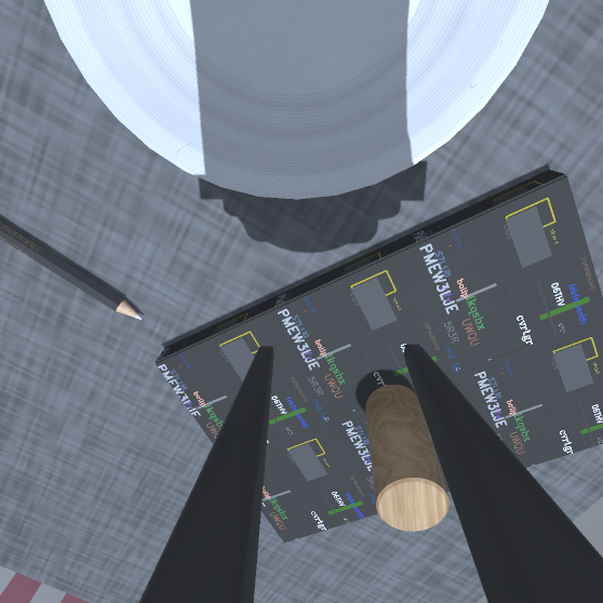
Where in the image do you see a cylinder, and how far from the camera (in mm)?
(404, 461), 177 mm

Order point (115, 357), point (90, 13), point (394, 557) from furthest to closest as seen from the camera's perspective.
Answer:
point (394, 557), point (115, 357), point (90, 13)

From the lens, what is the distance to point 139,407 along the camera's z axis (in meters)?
0.266

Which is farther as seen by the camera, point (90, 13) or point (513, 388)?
point (513, 388)

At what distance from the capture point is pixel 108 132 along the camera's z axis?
0.672 feet

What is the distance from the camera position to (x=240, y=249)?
0.730ft

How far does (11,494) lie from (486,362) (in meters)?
0.317

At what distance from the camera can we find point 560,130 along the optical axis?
0.629 feet

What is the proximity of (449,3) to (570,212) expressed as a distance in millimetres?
97

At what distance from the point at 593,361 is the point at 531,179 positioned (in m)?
0.094

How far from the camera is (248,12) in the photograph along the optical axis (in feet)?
0.588

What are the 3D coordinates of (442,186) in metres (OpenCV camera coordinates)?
(0.065, -0.053, 0.204)

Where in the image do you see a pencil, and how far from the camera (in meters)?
[65,270], 0.225 meters

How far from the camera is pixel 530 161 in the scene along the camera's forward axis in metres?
0.198

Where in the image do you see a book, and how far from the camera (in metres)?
(439, 293), 0.207 metres

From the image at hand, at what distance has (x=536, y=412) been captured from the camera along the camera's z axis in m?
0.229

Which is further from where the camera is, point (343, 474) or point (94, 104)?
point (343, 474)

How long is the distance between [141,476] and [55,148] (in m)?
0.201

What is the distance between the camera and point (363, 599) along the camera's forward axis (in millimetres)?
319

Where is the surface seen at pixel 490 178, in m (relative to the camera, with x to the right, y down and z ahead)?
(0.086, -0.056, 0.202)
